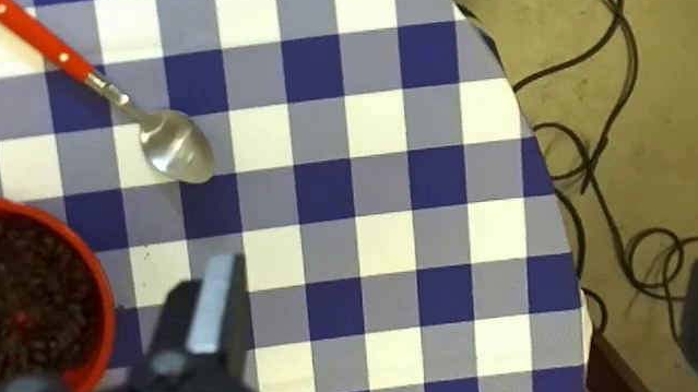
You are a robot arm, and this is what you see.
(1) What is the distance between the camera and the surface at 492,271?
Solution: 59.1 centimetres or so.
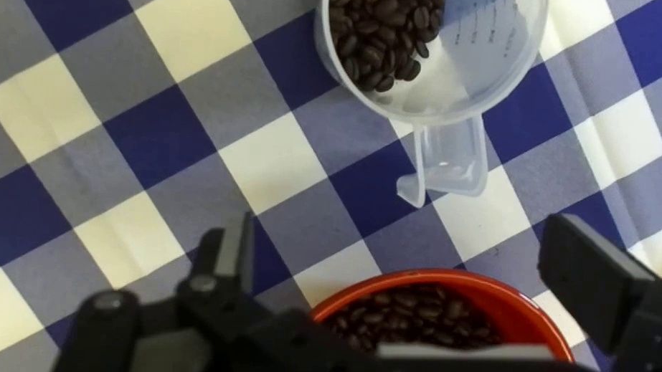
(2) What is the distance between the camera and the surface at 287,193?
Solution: 27.8 centimetres or so.
